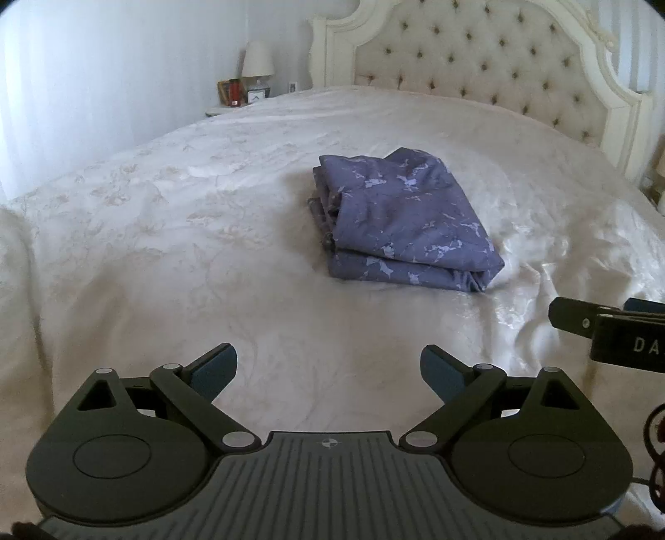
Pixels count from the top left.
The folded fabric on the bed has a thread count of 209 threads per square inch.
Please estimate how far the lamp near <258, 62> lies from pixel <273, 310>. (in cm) Roughly 181.7 centimetres
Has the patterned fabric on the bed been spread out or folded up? It is folded up into a compact stack.
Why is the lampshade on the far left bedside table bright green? The lampshade isn't green; it is a pale cream or white colour.
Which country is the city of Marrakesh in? Marrakesh is in Morocco.
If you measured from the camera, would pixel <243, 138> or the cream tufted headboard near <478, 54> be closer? Pixel <243, 138>
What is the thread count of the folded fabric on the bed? Its thread count is 209 threads per square inch.
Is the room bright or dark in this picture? The room is bright, with a soft, slightly hazy light.
